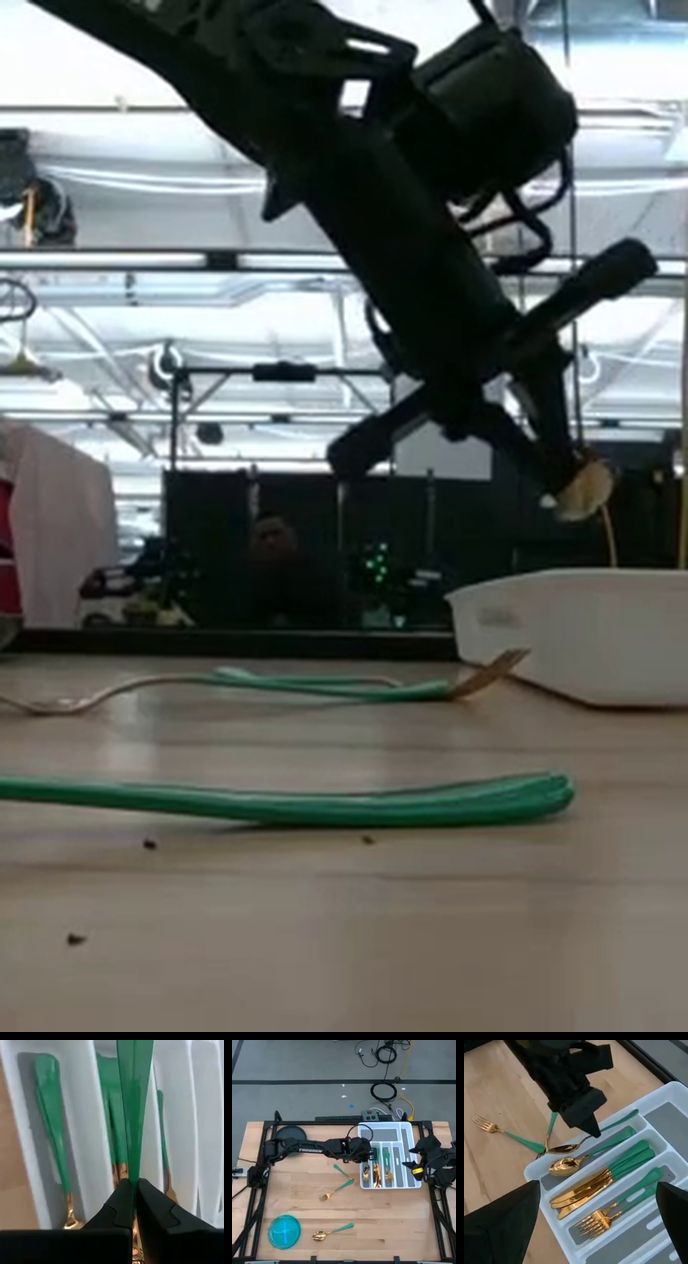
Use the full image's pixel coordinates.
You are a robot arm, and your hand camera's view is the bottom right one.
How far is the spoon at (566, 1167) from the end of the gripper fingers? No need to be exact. 28 cm
